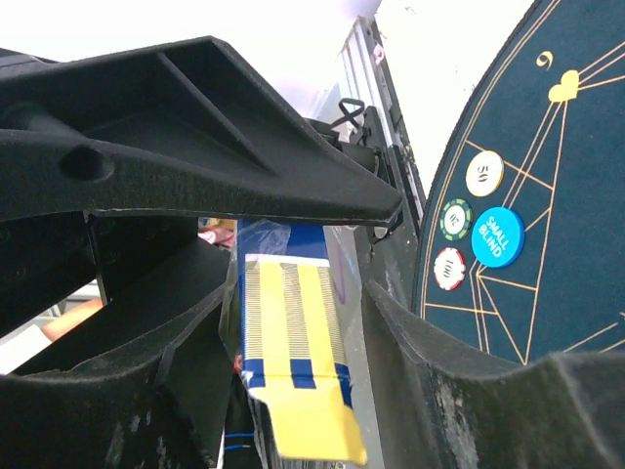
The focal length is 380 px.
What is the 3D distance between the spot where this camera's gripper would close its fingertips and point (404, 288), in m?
0.31

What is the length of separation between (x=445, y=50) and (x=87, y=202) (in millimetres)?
431

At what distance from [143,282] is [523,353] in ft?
0.90

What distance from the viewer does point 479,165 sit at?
1.135ft

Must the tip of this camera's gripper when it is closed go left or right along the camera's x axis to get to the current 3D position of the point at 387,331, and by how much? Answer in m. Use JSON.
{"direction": "right", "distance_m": 0.023}

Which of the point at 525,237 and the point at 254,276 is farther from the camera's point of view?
the point at 525,237

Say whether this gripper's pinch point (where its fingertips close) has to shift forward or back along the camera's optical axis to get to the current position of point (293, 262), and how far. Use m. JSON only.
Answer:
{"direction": "back", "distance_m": 0.043}

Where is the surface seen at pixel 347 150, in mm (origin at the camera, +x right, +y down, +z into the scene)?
(40, -109, 483)

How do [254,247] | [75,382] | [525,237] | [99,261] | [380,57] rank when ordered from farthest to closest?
[380,57]
[525,237]
[99,261]
[254,247]
[75,382]

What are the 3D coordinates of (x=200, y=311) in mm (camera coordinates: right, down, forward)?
(-33, 21, 109)

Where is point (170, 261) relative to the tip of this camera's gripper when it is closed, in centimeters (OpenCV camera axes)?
(-5.2, -1.0, 0.2)

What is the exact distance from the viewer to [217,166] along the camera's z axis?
10.9 centimetres

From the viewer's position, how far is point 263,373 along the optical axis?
3.26 inches

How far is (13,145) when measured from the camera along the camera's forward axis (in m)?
0.08

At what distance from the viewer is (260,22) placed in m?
0.63

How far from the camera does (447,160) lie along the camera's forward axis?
1.275 ft

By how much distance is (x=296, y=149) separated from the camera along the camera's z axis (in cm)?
12.3

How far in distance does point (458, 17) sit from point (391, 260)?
0.28 metres

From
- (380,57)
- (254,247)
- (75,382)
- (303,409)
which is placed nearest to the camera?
(75,382)

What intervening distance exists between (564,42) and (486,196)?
127 mm

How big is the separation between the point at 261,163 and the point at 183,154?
22mm

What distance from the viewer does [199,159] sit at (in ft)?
0.36

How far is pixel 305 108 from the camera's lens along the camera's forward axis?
795 millimetres

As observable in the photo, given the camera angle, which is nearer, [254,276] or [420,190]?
[254,276]

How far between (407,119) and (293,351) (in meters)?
0.44

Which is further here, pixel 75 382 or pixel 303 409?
pixel 303 409

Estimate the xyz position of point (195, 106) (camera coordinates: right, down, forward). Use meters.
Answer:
(-0.035, -0.038, 0.111)
